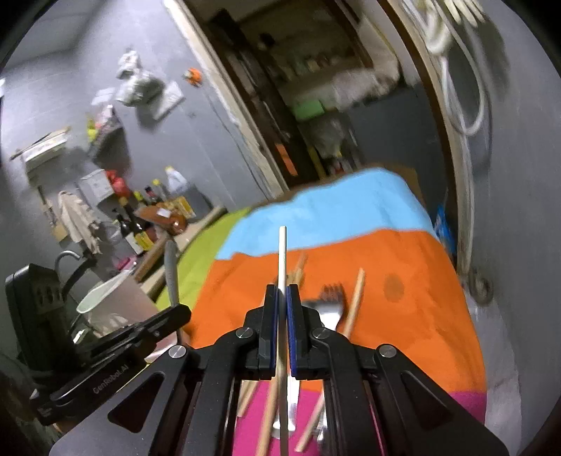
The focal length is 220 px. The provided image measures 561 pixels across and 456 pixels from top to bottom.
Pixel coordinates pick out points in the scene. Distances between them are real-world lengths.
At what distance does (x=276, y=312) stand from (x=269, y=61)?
2.053m

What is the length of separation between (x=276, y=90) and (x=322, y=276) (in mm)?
1471

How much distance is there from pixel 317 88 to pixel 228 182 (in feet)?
4.683

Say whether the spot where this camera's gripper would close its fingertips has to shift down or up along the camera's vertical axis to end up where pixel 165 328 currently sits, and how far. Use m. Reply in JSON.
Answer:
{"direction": "down", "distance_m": 0.040}

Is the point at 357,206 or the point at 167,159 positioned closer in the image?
the point at 357,206

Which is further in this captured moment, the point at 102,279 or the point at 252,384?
the point at 102,279

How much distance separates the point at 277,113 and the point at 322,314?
1.437 metres

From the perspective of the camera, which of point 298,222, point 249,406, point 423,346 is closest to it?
point 423,346

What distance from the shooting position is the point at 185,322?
0.542 feet

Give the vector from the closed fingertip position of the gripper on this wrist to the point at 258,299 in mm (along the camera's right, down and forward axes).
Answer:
(-27, 48, 140)

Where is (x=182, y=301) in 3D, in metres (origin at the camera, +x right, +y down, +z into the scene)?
(-0.171, 0.120, 0.346)

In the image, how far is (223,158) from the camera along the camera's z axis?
750 millimetres

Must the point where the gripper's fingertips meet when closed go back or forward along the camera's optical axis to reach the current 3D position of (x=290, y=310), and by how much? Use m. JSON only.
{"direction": "back", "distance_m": 0.035}

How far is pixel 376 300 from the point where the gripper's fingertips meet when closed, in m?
0.111

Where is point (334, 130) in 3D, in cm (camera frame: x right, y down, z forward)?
(48.6, -90.0, 167.8)

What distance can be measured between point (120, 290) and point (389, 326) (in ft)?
0.927

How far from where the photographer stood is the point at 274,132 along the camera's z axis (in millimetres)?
1402

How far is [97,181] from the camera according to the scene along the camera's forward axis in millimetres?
736

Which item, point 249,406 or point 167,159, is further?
point 167,159

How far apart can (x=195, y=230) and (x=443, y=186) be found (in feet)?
4.077

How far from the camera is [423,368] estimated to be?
0.106 m

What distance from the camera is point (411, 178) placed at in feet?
1.301

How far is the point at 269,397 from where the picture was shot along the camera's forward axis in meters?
0.141

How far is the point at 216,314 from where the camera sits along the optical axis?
0.281m

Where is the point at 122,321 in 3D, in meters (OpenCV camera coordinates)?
(-0.196, 0.109, 0.202)

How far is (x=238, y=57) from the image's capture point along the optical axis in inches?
44.05

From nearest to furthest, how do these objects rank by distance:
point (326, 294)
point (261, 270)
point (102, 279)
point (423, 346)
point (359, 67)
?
1. point (423, 346)
2. point (326, 294)
3. point (261, 270)
4. point (102, 279)
5. point (359, 67)
